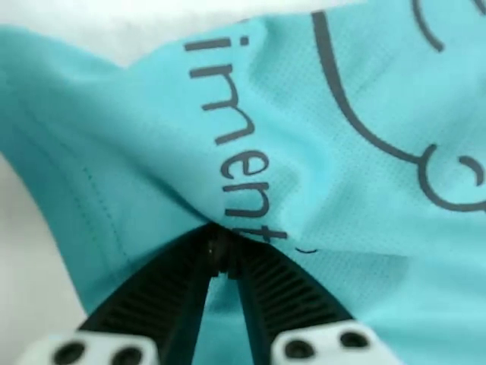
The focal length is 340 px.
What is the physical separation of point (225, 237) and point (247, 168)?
26 millimetres

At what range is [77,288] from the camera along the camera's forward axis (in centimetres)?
12.4

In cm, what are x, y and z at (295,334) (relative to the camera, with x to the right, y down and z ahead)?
(1.2, 3.3, 7.6)

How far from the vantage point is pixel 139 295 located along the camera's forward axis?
9.0cm

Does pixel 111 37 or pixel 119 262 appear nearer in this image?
pixel 111 37

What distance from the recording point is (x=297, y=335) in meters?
0.076

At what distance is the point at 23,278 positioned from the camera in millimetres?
124

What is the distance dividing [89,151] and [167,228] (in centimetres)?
3.5

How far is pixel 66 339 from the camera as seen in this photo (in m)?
0.074

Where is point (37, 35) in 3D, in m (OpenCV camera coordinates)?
(-0.053, -0.038, 0.089)

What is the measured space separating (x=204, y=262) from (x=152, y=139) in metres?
0.041

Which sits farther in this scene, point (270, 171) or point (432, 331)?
point (432, 331)

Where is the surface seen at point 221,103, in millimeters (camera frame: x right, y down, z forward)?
(-6, -23, 98)

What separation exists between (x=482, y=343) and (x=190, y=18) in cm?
16.5

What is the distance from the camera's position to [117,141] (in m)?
0.099

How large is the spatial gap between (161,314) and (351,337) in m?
0.045

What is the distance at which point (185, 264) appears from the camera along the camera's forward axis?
10.4 centimetres

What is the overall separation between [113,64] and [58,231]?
5.9 centimetres

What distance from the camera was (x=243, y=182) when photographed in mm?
107

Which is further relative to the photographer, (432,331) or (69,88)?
(432,331)

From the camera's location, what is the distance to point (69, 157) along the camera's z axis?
0.105 metres
